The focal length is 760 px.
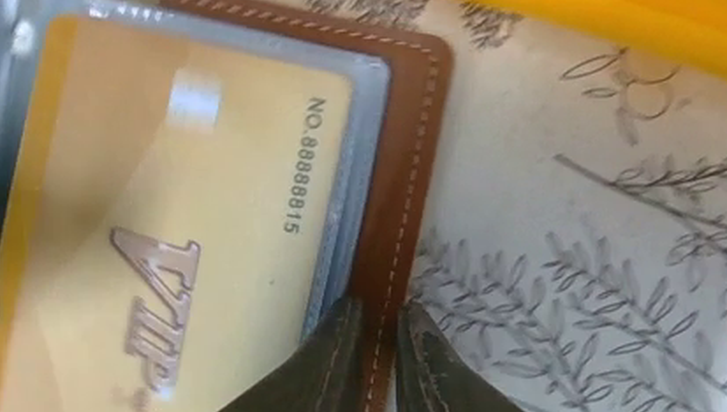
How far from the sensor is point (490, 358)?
148 millimetres

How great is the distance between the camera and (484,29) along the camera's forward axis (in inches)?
6.07

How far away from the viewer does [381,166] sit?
0.153 metres

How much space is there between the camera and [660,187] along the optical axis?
0.466ft

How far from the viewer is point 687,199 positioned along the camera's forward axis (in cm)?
14.1

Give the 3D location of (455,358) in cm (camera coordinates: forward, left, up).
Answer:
(10.9, -1.3, -2.2)

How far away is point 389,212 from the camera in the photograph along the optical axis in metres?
0.153

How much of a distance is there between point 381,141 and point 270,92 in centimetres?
2.4

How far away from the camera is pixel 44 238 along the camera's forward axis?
16.2 cm

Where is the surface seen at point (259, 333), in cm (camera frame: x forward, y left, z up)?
(15.0, 2.0, -2.5)

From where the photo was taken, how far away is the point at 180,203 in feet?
0.507

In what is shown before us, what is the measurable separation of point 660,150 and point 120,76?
11.0 centimetres

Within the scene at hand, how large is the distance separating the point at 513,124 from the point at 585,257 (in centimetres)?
3.0

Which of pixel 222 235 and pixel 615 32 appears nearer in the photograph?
pixel 615 32

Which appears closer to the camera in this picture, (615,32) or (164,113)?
(615,32)

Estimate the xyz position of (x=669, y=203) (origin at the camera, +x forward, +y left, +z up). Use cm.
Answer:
(14.1, -5.8, 0.0)

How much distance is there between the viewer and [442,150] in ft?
0.506

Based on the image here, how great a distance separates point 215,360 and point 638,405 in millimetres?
82

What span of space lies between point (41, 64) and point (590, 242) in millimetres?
120

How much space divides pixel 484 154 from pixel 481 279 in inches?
0.98
